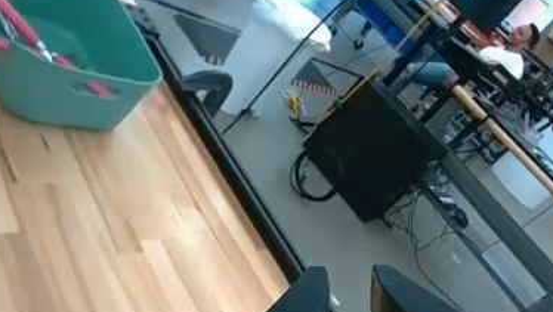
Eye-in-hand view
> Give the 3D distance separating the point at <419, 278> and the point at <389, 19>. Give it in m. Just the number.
2.53
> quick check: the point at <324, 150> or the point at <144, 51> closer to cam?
point at <144, 51>
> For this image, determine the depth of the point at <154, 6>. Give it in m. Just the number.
3.03
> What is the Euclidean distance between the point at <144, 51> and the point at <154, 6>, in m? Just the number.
2.67
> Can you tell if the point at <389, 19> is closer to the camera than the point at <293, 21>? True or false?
False.
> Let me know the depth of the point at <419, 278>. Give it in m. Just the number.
2.58
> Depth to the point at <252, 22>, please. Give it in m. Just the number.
2.43
